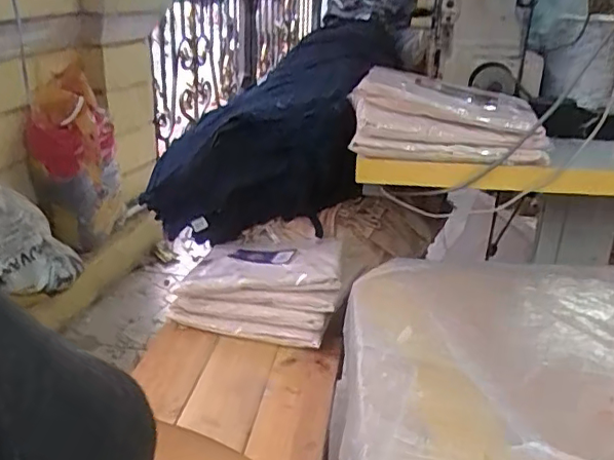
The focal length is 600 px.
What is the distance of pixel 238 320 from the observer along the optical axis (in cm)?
94.4

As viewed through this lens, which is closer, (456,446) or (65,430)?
(65,430)

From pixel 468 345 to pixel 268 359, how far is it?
396mm

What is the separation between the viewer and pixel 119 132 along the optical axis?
197.4cm

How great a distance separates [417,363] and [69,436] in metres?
0.396

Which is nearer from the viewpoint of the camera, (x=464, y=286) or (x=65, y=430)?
(x=65, y=430)

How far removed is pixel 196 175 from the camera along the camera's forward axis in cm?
108.2

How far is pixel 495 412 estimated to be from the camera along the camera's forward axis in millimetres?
501

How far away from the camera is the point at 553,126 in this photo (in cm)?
87.3

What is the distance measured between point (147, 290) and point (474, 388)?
156.2cm

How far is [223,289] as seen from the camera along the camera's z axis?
3.114 feet

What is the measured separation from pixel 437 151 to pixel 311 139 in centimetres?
23.4

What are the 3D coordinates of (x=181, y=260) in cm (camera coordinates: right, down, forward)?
(-43.6, 10.5, 206.9)

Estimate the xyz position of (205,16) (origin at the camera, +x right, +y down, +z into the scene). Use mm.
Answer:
(-462, -973, 2724)

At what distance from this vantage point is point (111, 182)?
6.218 ft

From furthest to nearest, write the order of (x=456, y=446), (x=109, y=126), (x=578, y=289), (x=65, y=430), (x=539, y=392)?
(x=109, y=126) → (x=578, y=289) → (x=539, y=392) → (x=456, y=446) → (x=65, y=430)

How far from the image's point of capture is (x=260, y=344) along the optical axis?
0.929m

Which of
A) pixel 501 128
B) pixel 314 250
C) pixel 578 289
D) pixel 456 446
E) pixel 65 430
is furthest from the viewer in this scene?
pixel 314 250

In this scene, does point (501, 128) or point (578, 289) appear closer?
point (578, 289)

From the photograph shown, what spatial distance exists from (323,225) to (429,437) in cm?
69.9

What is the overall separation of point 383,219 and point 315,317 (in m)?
0.270

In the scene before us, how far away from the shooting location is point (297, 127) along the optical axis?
0.978 meters

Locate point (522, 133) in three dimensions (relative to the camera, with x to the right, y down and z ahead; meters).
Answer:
(0.283, -0.126, 0.783)
